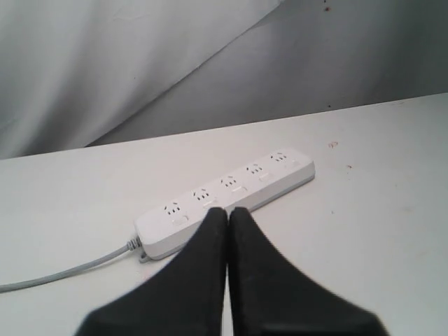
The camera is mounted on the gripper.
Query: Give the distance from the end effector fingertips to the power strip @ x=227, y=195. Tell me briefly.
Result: Roughly 12.7 inches.
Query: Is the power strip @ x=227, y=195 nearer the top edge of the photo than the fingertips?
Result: Yes.
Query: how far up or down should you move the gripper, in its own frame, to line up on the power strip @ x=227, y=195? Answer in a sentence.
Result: Go 5.2 inches down.
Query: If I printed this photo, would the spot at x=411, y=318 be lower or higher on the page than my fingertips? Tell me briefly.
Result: In the photo, the spot at x=411, y=318 appears lower than the fingertips.
